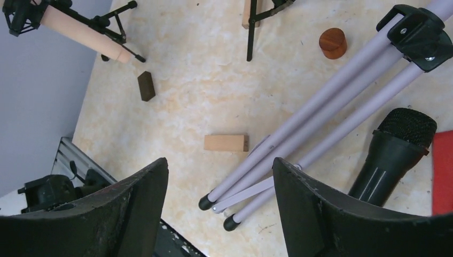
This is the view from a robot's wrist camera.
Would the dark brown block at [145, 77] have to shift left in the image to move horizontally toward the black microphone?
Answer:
No
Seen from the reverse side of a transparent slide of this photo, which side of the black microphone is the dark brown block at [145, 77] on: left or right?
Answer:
Right
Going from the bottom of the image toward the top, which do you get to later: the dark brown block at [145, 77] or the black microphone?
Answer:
The dark brown block
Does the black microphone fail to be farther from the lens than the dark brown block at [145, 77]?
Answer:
Yes
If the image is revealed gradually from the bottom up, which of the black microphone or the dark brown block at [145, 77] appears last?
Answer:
The dark brown block
